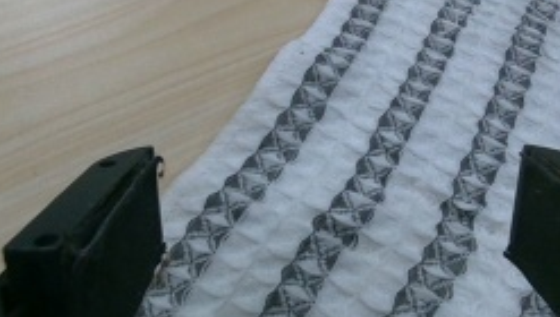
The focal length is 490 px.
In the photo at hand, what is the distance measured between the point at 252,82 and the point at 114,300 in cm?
13.3

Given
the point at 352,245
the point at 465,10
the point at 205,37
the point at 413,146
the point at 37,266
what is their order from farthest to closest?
the point at 465,10
the point at 205,37
the point at 413,146
the point at 352,245
the point at 37,266

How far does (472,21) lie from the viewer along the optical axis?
22.7 cm

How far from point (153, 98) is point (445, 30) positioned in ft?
0.439

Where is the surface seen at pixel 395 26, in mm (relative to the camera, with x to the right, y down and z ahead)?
(53, -61, 221)

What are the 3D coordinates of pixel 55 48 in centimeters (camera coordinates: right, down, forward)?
(-9.1, -4.5, 20.1)

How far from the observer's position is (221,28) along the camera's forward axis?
0.213 metres

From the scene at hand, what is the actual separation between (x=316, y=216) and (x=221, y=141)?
0.148 feet

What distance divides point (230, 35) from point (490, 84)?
11.4 centimetres

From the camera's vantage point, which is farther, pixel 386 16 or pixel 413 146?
pixel 386 16

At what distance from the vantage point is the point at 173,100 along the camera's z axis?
0.192 meters

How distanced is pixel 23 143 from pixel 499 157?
0.582 feet

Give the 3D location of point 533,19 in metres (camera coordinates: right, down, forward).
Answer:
(0.123, -0.068, 0.230)

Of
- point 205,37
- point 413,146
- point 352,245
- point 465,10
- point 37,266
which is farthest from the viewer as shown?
point 465,10

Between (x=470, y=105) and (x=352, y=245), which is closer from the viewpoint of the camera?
(x=352, y=245)

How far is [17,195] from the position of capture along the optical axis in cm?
16.9

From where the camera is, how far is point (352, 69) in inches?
8.10

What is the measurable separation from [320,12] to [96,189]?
16.7 cm

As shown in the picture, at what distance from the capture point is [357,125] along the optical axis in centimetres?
19.1

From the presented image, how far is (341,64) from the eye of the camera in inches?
8.12

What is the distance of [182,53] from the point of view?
0.205 metres

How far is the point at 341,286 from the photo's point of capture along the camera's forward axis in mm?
161

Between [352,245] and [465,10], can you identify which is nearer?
[352,245]
